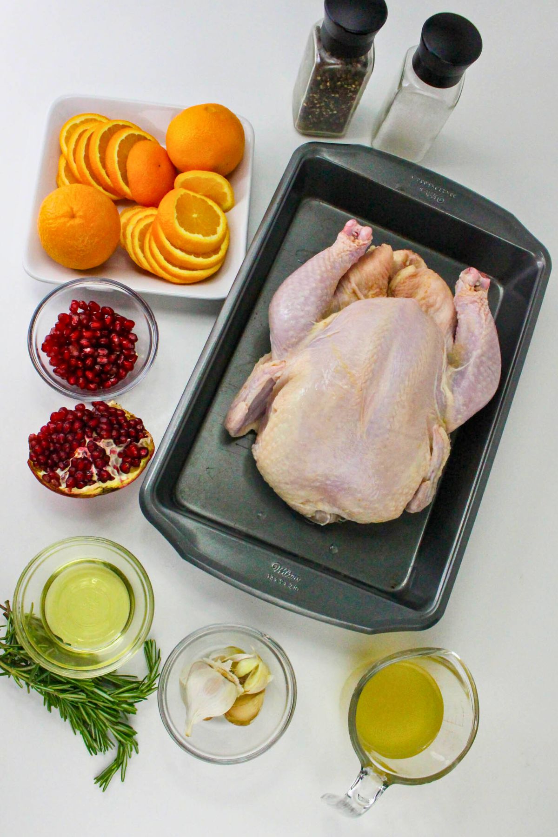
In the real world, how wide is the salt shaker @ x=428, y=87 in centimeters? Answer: 5.4 centimeters.
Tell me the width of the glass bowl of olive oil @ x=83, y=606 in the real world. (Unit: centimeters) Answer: 11.8 centimeters.
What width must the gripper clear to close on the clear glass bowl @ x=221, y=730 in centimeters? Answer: 11.5 centimeters.
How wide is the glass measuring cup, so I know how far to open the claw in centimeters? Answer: 10.5 centimeters.
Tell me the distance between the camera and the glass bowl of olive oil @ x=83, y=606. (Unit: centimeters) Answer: 80.8 centimeters.
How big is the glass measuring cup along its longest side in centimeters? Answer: 15.8 centimeters.
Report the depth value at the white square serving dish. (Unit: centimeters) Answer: 85.0 centimeters.
